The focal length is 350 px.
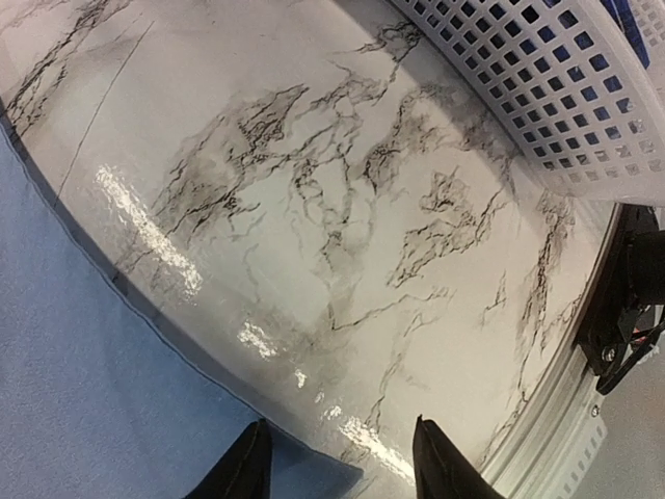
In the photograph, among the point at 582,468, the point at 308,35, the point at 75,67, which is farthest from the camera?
the point at 582,468

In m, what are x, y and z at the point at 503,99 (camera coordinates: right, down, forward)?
(0.089, -0.085, 0.164)

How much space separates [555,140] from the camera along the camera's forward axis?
0.153 metres

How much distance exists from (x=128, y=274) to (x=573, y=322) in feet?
0.841

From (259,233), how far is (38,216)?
0.097 metres

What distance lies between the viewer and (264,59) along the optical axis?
146mm

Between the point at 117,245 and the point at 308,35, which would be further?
the point at 308,35

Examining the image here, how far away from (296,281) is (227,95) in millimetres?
88

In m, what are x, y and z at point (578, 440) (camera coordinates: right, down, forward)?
(0.182, 0.139, 0.198)

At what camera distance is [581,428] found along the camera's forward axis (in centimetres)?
19.9

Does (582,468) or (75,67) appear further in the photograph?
(582,468)

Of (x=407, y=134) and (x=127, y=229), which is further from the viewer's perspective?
(x=407, y=134)

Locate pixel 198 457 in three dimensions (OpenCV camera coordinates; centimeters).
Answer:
(-5.7, 8.2, 11.9)

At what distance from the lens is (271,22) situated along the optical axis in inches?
5.88

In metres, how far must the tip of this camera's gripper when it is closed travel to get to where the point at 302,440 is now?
0.052

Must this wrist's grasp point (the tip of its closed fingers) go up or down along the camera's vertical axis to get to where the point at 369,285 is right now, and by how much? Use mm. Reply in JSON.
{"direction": "up", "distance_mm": 41}

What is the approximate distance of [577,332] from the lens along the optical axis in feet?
0.657

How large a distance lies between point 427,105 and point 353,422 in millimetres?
163

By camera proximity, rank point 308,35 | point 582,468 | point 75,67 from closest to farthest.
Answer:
point 75,67, point 308,35, point 582,468

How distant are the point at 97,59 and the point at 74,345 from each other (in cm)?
12.8

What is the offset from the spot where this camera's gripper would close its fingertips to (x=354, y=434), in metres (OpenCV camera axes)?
(0.006, 0.026, 0.050)

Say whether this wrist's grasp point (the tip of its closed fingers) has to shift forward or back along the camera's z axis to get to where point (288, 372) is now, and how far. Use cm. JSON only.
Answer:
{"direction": "forward", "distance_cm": 4.3}

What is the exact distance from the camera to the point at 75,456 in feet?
0.331

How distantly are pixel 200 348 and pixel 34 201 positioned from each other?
9.5 cm

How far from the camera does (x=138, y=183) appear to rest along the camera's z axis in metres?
0.124

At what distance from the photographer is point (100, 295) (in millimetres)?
114

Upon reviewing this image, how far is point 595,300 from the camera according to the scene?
0.207 meters
